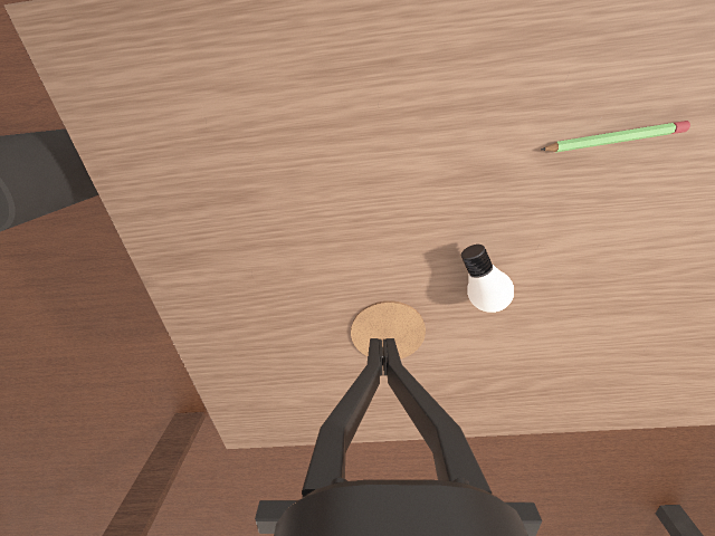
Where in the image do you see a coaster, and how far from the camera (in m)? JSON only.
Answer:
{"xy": [389, 325], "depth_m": 0.404}

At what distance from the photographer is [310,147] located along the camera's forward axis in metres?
0.31

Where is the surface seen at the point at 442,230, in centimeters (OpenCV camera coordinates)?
(9.3, -4.1, 34.6)

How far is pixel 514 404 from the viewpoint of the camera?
0.47m

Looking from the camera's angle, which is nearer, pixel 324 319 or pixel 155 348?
pixel 324 319

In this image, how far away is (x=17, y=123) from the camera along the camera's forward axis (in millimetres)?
1119

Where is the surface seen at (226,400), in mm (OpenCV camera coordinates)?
(-199, 201, 483)

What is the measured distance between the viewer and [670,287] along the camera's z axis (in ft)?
1.23

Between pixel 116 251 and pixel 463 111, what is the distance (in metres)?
1.55

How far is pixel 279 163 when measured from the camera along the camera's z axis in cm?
31.5

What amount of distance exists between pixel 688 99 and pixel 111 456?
294.2 centimetres

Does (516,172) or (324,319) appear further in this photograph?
(324,319)

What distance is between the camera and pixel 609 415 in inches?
19.01

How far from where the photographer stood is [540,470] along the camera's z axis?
80.70 inches

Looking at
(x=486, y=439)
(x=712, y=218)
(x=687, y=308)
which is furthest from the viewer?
(x=486, y=439)

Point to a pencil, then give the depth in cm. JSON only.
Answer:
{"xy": [619, 136], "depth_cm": 28.9}

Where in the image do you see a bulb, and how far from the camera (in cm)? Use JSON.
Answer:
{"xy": [486, 280], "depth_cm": 33.0}

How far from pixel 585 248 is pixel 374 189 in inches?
9.61

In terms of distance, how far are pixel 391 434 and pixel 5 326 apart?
2.07 m

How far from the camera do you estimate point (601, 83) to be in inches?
10.93
